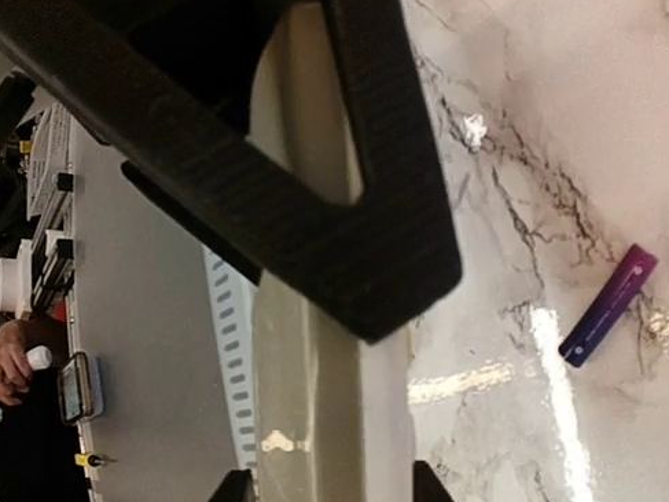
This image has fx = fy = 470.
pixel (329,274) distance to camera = 5.4 centimetres
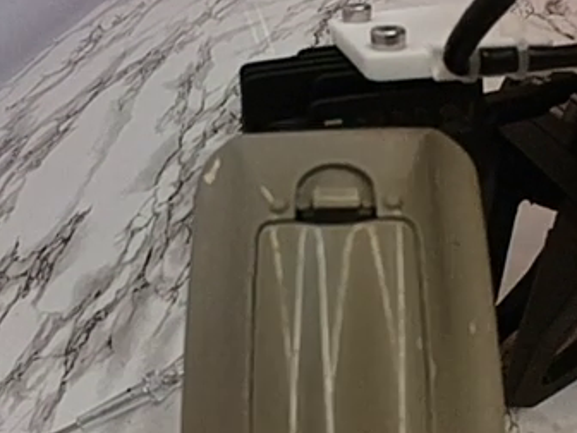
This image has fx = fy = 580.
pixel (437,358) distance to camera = 7.5 centimetres
